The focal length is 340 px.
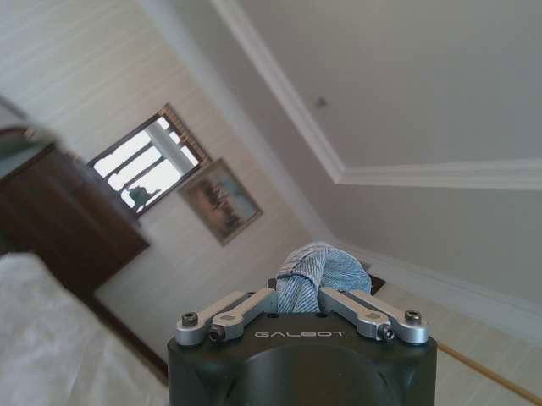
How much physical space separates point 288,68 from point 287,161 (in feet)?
3.836

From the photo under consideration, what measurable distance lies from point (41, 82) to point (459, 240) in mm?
3645

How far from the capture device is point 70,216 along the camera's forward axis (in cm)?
271.9

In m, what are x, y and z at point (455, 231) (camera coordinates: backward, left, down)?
(-2.172, -1.196, 0.158)

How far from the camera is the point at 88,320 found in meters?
1.467

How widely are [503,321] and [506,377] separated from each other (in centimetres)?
37.8

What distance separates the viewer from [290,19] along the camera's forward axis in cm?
214.9

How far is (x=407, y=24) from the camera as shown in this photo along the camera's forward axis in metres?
1.562

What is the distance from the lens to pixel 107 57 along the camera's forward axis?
3.117 meters

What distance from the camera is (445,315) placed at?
7.955 ft

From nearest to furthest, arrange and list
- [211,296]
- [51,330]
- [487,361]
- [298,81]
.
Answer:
[51,330] < [487,361] < [298,81] < [211,296]

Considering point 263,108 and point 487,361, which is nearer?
point 487,361

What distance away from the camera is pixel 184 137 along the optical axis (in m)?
3.391

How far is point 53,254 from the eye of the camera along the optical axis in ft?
8.833

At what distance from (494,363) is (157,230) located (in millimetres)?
2976

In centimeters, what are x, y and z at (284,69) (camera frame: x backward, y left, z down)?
(-263.1, -9.2, -108.9)

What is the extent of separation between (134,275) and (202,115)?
1.791m

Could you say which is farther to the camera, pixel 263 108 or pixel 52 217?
pixel 263 108

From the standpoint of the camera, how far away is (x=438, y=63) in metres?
1.588

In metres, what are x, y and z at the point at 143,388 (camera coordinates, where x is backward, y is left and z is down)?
(-1.497, 0.584, 0.822)

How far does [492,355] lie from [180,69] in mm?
3500

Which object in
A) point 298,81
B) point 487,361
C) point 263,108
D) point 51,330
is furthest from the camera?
point 263,108
